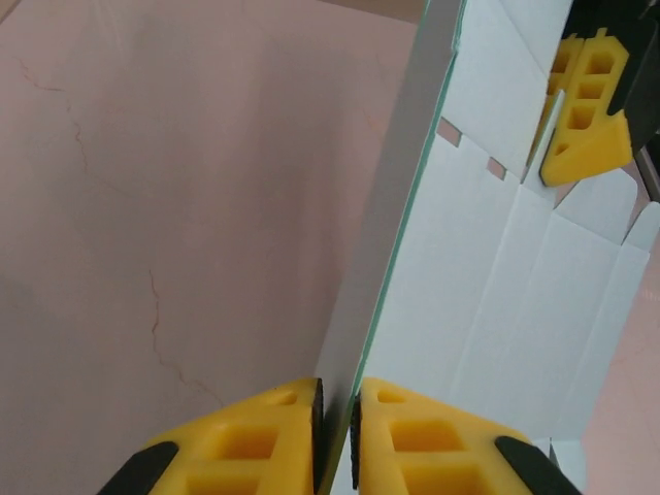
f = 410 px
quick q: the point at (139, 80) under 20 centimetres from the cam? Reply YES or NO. NO
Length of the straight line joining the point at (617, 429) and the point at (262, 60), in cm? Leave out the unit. 47.8
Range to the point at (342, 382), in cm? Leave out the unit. 9.0
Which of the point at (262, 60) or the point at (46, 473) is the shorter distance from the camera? point at (46, 473)
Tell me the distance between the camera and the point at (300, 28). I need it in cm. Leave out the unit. 48.8
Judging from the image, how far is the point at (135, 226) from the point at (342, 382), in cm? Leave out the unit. 28.3
